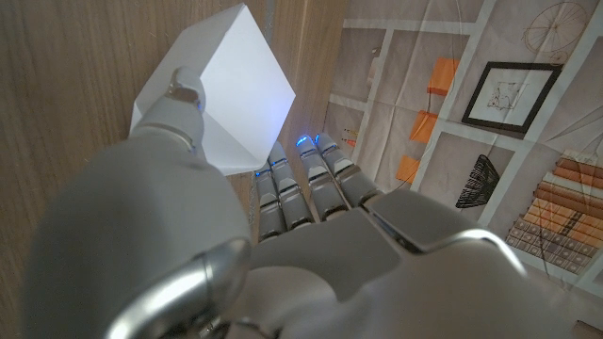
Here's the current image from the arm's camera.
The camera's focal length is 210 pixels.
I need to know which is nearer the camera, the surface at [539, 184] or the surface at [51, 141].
Looks like the surface at [51, 141].
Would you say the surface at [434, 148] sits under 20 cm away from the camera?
no
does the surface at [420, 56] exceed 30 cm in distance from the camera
yes
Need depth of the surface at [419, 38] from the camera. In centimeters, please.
Maybe 44.2 cm.
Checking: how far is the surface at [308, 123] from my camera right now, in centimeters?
The surface at [308, 123] sits about 55.5 cm away.
